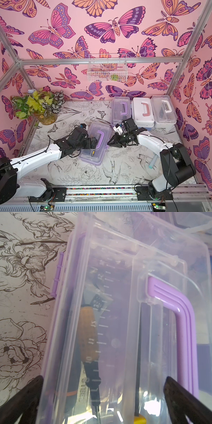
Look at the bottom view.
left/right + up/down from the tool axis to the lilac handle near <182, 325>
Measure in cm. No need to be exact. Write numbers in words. Right: six centimetres / up: four centimetres.
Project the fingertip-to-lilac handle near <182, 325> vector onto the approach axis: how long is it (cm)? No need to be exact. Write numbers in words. Two centimetres.
